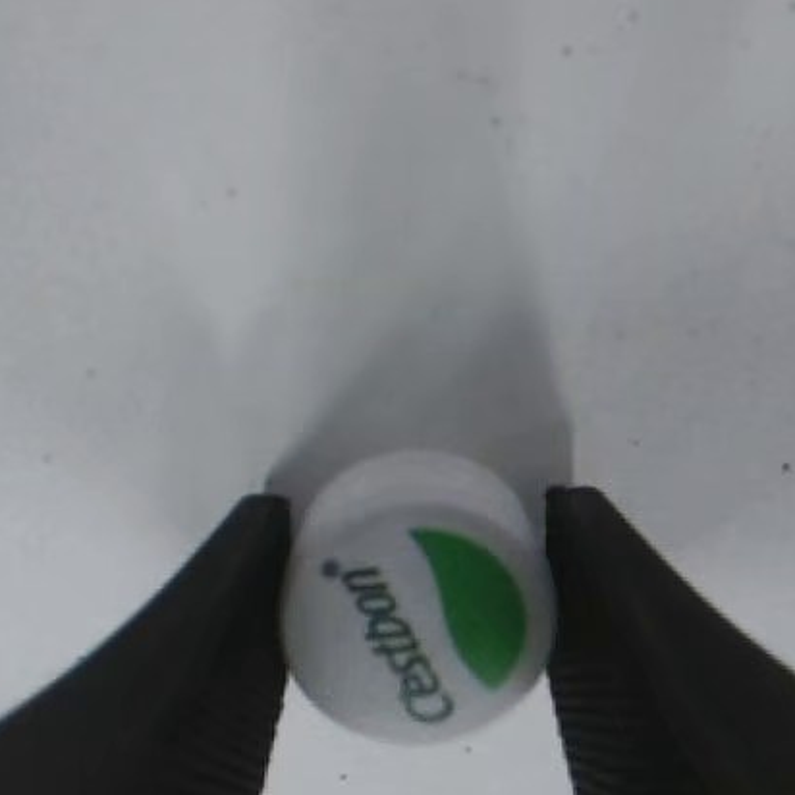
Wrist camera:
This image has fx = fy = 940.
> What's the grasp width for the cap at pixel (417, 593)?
Roughly 3.0 centimetres
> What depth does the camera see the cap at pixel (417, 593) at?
Roughly 10.4 centimetres
